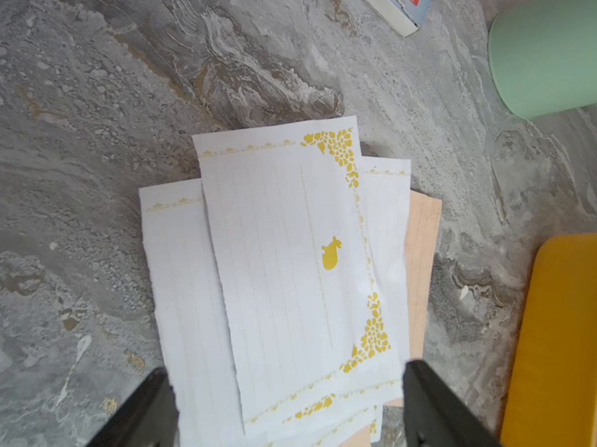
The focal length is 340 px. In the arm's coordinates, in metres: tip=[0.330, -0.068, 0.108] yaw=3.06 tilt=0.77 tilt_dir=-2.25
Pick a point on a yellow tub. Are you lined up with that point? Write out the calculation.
Yellow tub: pixel (595, 422)
Where the gripper would land if it went straight down: (204, 313)
Error right in the image ≈ 0.241 m
Error up in the image ≈ -0.077 m
Image right, in the arm's axes = (cos(yaw), sin(yaw)) = (cos(3.06), sin(3.06)) = (-0.997, 0.082)
Image up, in the arm's axes = (-sin(yaw), cos(yaw)) = (-0.082, -0.997)
Move = error right × image right + error up × image up = 0.241 × (-0.997, 0.082) + (-0.077) × (-0.082, -0.997) = (-0.234, 0.097) m
Goal = tip + move = (0.330, -0.068) + (-0.234, 0.097) = (0.096, 0.029) m
Distance to move = √((-0.234)² + 0.097²) = 0.253 m
Lined up (within 0.02 m)? 0.253 ≥ 0.02, so no
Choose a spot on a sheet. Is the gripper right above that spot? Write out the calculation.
Sheet: pixel (316, 361)
Where the gripper would land if it went straight down: (204, 313)
Error right in the image ≈ 0.065 m
Error up in the image ≈ -0.031 m
Image right, in the arm's axes = (cos(yaw), sin(yaw)) = (cos(3.06), sin(3.06)) = (-0.997, 0.082)
Image up, in the arm's axes = (-sin(yaw), cos(yaw)) = (-0.082, -0.997)
Move = error right × image right + error up × image up = 0.065 × (-0.997, 0.082) + (-0.031) × (-0.082, -0.997) = (-0.062, 0.036) m
Goal = tip + move = (0.330, -0.068) + (-0.062, 0.036) = (0.268, -0.032) m
Distance to move = √((-0.062)² + 0.036²) = 0.072 m
Lined up (within 0.02 m)? 0.072 ≥ 0.02, so no
